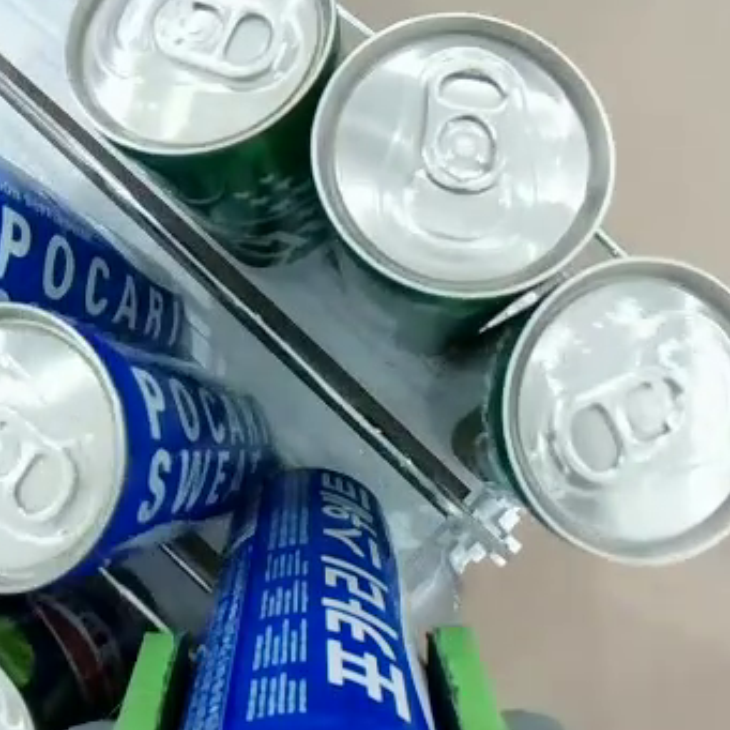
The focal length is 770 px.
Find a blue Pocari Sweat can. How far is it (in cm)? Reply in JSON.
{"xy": [309, 658], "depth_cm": 11.9}
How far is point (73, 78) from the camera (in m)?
0.130
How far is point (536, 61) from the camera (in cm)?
12.2
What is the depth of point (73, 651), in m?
0.175
